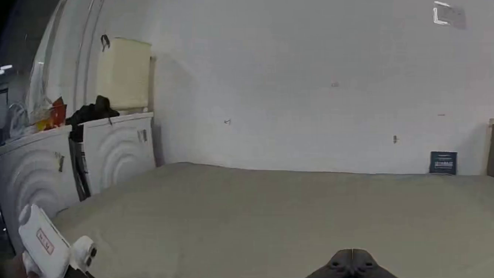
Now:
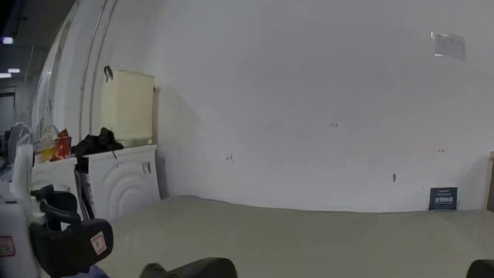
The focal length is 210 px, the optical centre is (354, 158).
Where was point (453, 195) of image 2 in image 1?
[453, 160]
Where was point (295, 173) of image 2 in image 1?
[294, 134]
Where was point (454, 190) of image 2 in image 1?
[454, 154]
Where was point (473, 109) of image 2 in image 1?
[473, 77]
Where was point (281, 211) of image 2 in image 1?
[280, 173]
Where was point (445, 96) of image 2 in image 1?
[446, 62]
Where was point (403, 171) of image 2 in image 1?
[404, 134]
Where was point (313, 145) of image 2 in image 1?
[314, 105]
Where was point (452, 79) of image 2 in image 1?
[453, 46]
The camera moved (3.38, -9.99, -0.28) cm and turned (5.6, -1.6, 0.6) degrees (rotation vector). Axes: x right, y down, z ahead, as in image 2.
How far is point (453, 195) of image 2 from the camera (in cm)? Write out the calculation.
In image 1: (453, 160)
Lens distortion: too large to triangulate
Depth ≈ 114.8 cm
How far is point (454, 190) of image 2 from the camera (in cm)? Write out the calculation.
In image 1: (454, 154)
Lens distortion: too large to triangulate
Depth ≈ 114.5 cm
